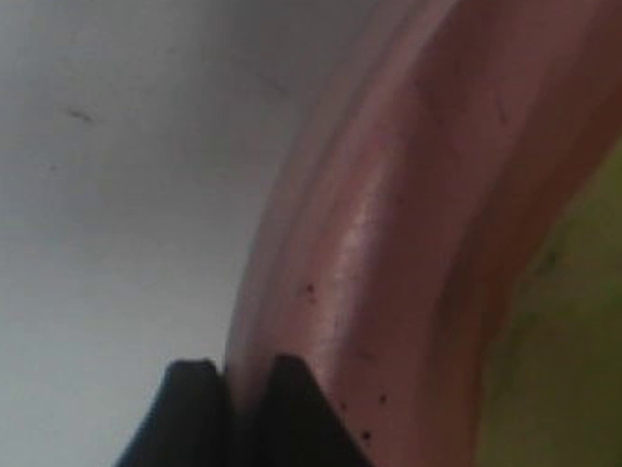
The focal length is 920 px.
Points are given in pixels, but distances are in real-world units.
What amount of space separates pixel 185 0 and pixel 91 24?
0.021 m

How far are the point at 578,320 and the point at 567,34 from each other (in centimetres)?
4.2

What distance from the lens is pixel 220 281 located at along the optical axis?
220mm

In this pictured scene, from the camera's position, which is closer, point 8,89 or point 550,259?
point 550,259

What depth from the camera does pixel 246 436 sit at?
0.349ft

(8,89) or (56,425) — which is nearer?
(8,89)

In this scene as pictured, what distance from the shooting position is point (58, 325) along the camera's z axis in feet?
0.689

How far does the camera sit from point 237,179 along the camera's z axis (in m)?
0.212

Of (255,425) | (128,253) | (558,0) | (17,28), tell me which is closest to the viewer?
(255,425)

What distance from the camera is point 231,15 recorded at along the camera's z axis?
0.649 ft

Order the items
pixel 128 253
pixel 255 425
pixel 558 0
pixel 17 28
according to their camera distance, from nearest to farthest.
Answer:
pixel 255 425, pixel 558 0, pixel 17 28, pixel 128 253

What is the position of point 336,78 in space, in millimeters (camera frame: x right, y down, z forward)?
(6, -36, 211)

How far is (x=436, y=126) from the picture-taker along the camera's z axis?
127mm

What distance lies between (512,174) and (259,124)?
87mm

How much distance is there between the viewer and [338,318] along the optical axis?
127 mm

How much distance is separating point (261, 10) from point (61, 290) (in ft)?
0.254

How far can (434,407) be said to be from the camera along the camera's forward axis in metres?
0.138

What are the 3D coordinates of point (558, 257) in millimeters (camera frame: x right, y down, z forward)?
(36, 3, 140)

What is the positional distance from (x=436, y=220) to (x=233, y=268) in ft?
0.319

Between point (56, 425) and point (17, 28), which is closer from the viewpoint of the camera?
point (17, 28)

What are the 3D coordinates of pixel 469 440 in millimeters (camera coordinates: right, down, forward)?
(23, 31, 142)

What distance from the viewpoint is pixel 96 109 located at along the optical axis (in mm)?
195
